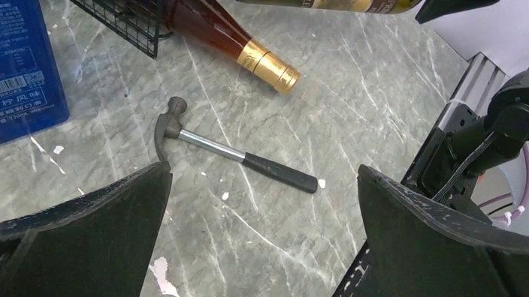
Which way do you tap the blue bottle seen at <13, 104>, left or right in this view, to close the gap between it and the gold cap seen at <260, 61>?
Right
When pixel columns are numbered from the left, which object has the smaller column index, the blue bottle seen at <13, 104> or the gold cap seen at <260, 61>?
The blue bottle
